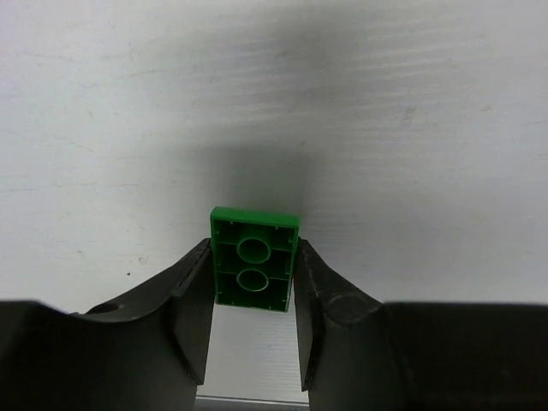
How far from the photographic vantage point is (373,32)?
4.24 inches

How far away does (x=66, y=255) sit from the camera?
181mm

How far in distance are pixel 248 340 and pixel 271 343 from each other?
0.014 m

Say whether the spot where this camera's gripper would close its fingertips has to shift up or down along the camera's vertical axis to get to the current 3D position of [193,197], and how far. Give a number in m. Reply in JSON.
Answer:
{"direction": "up", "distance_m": 0.022}

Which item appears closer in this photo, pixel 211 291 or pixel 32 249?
pixel 211 291

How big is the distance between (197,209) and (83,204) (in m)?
0.057

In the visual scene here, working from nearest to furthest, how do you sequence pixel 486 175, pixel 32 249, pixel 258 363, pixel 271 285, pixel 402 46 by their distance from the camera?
pixel 402 46 → pixel 486 175 → pixel 271 285 → pixel 32 249 → pixel 258 363

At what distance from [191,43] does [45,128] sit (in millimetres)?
75

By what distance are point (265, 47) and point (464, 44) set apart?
0.065 metres

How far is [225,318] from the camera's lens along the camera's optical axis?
0.641ft

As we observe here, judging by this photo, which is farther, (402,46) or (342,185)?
(342,185)

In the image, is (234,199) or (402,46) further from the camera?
(234,199)

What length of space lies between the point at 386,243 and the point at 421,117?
58 millimetres

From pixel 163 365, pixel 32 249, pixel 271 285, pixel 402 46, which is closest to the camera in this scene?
pixel 163 365

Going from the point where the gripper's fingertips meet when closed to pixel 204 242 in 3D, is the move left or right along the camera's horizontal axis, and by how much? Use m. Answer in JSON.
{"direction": "left", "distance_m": 0.021}

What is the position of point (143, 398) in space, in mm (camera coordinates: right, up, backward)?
(-26, -40, -70)

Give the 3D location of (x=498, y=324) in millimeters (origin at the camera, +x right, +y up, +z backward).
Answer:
(22, -11, -32)

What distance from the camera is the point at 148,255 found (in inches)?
6.85

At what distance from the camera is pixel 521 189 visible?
0.131 metres

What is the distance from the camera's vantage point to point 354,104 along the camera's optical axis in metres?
0.121

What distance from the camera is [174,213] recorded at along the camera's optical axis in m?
0.157

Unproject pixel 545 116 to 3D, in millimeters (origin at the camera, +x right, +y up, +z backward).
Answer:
(96, 32, -115)

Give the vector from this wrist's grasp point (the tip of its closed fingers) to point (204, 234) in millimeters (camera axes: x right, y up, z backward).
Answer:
(-25, 5, -13)

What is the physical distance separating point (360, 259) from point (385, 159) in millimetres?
52

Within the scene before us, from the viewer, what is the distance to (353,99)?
0.120m

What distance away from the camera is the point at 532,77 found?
0.359ft

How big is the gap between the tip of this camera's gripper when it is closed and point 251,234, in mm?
20
